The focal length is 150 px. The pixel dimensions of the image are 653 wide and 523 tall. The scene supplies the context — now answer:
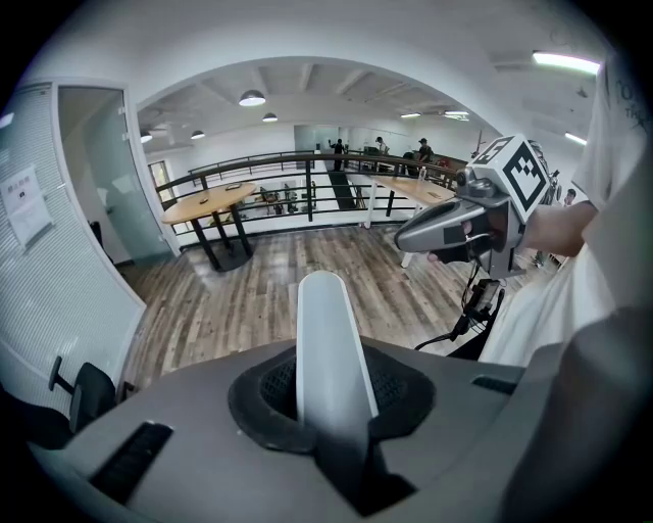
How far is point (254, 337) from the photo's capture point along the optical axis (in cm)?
98.0

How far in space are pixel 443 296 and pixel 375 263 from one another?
75.6 cm

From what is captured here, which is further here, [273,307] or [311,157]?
[311,157]

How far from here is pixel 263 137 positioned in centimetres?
491.8

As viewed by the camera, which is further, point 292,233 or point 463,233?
point 292,233

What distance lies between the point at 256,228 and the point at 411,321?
2.090m

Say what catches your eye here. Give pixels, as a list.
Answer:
- handle (330, 347)

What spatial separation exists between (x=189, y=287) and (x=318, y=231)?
1.689 m

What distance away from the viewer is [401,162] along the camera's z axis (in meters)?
1.828

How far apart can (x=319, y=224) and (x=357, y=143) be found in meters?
6.547

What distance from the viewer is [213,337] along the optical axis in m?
0.940

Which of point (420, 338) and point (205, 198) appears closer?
point (420, 338)

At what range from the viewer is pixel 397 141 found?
18.999 ft

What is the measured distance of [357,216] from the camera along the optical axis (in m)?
2.296

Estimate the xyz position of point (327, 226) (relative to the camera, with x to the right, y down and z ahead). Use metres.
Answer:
(0.003, -0.498, 2.124)

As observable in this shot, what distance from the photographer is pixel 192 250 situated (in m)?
1.755

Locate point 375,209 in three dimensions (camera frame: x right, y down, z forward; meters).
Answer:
(0.798, -0.841, 2.364)

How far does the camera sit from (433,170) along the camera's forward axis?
1.937 metres
